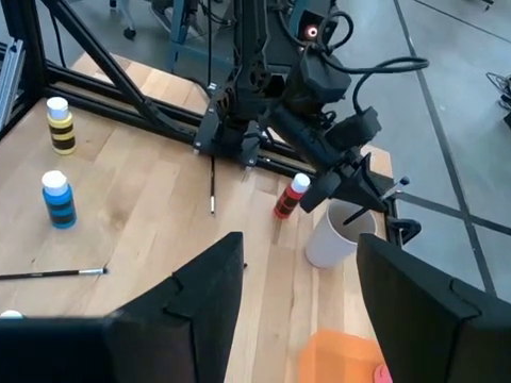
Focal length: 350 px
[request] I need the approach-axis distance from the fingertips to the cup @ (333,238).
[reply] 37.0cm
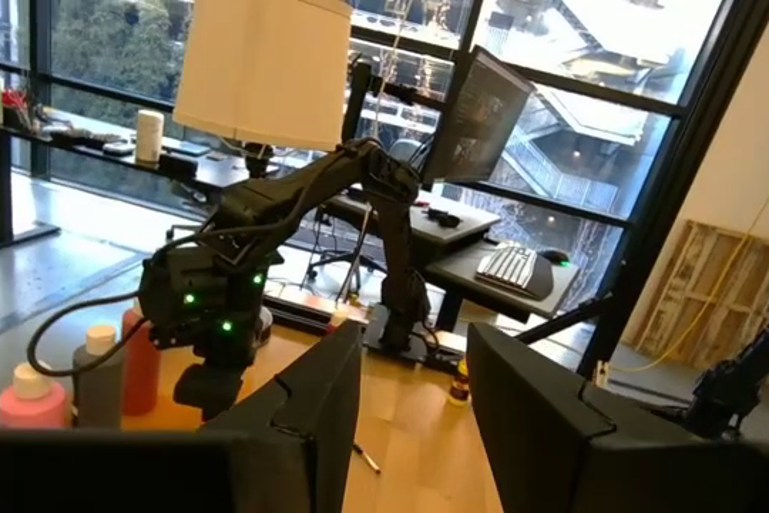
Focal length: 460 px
[request] I need the approach-axis distance from the fingertips to the white cap @ (32,384).
[reply] 24.0cm
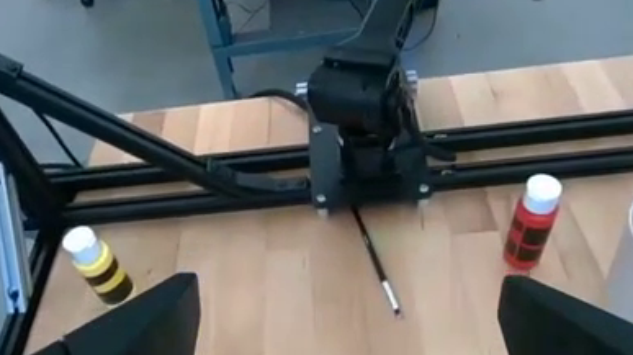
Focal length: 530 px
[request] I need the approach-axis distance from the fingertips to the white cap @ (80,242).
[reply] 32.3cm
